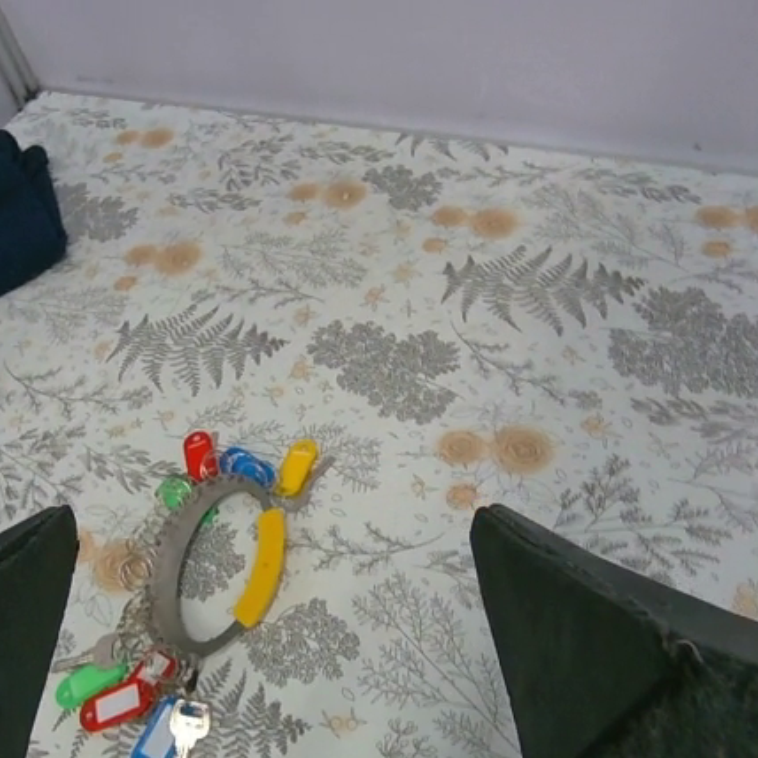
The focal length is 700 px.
Relative to the gripper, how far over to the left or right is the green tag @ (89, 680)?

Left by 11.9 cm.

Left or right: where is the blue key @ (153, 753) relative to the jaws?

Left.

What depth would a depth sensor at the camera report for the blue key @ (153, 753)?

40.3 cm.

